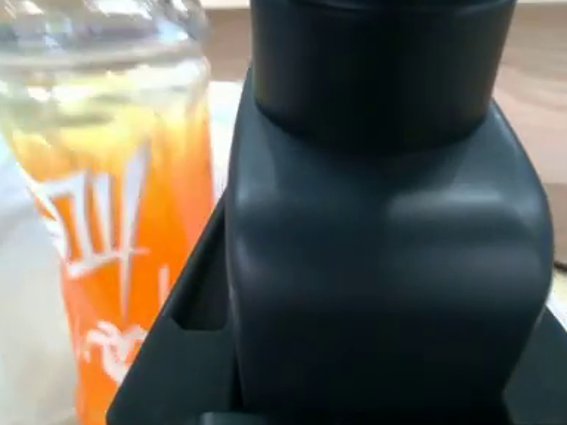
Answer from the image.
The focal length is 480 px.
Q: Camera distance of the spot at pixel column 107, row 214?
A) 30.0 cm
B) 20.3 cm
C) 13.8 cm
A: C
Q: When you look at this picture and think about how far things are from the camera, which would you say is nearer, the spot at pixel column 267, row 95 or the spot at pixel column 96, row 335?
A) the spot at pixel column 96, row 335
B) the spot at pixel column 267, row 95
A: B
Q: In terms of distance to the camera, which is greater: the spot at pixel column 15, row 21 or the spot at pixel column 309, row 393?
A) the spot at pixel column 309, row 393
B) the spot at pixel column 15, row 21
A: B
